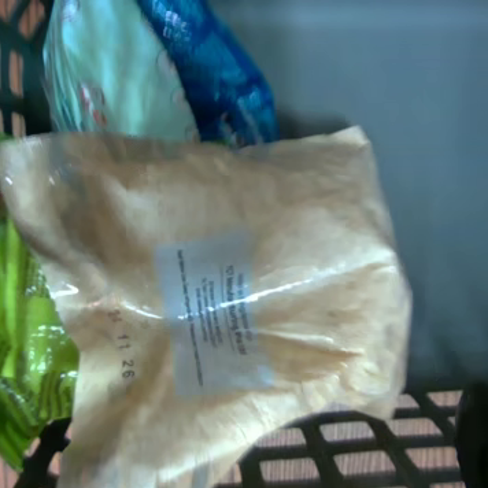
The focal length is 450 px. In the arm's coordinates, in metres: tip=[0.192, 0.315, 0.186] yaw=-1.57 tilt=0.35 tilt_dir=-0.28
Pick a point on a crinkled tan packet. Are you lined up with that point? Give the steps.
Crinkled tan packet: pixel (211, 247)
Going straight down, the gripper lands at: (194, 317)
Offset right in the image ≈ 0.006 m
Offset up in the image ≈ 0.026 m
Image right, in the arm's axes = (cos(yaw), sin(yaw)) = (cos(-1.57), sin(-1.57)) = (0.001, -1.000)
Image up, in the arm's axes = (-sin(yaw), cos(yaw)) = (1.000, 0.001)
Move = offset right × image right + offset up × image up = 0.006 × (0.001, -1.000) + 0.026 × (1.000, 0.001) = (0.026, -0.006) m
Goal = tip + move = (0.192, 0.315) + (0.026, -0.006) = (0.218, 0.309) m
Length of the move = √(0.026² + (-0.006)²) = 0.027 m
Lined up (within 0.02 m)? 0.027 ≥ 0.02, so no
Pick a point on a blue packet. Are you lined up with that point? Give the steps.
Blue packet: pixel (230, 100)
Going straight down, the gripper lands at: (194, 317)
Offset right in the image ≈ 0.021 m
Offset up in the image ≈ 0.090 m
Image right, in the arm's axes = (cos(yaw), sin(yaw)) = (cos(-1.57), sin(-1.57)) = (0.001, -1.000)
Image up, in the arm's axes = (-sin(yaw), cos(yaw)) = (1.000, 0.001)
Move = offset right × image right + offset up × image up = 0.021 × (0.001, -1.000) + 0.090 × (1.000, 0.001) = (0.090, -0.021) m
Goal = tip + move = (0.192, 0.315) + (0.090, -0.021) = (0.282, 0.294) m
Length of the move = √(0.090² + (-0.021)²) = 0.092 m
Lined up (within 0.02 m)? 0.092 ≥ 0.02, so no
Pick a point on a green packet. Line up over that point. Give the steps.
Green packet: pixel (19, 355)
Going straight down, the gripper lands at: (194, 317)
Offset right in the image ≈ -0.073 m
Offset up in the image ≈ -0.024 m
Image right, in the arm's axes = (cos(yaw), sin(yaw)) = (cos(-1.57), sin(-1.57)) = (0.001, -1.000)
Image up, in the arm's axes = (-sin(yaw), cos(yaw)) = (1.000, 0.001)
Move = offset right × image right + offset up × image up = -0.073 × (0.001, -1.000) + (-0.024) × (1.000, 0.001) = (-0.024, 0.073) m
Goal = tip + move = (0.192, 0.315) + (-0.024, 0.073) = (0.168, 0.388) m
Length of the move = √((-0.024)² + 0.073²) = 0.077 m
Lined up already (within 0.02 m)? 0.077 ≥ 0.02, so no
